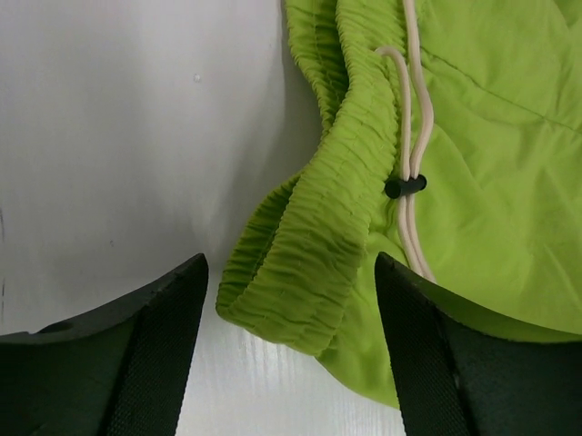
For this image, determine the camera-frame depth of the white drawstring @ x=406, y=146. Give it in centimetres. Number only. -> 15.9
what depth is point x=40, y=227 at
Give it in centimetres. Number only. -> 12.3
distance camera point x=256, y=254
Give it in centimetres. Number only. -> 14.6
